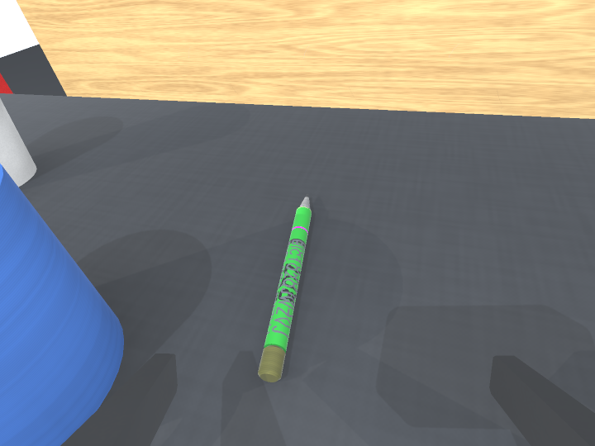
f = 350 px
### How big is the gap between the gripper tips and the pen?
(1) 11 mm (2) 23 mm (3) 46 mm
3

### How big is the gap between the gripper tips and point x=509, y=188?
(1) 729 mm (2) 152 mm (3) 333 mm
2

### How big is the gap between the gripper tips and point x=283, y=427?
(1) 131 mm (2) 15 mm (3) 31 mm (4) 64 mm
3

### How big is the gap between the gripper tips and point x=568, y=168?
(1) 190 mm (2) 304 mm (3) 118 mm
1

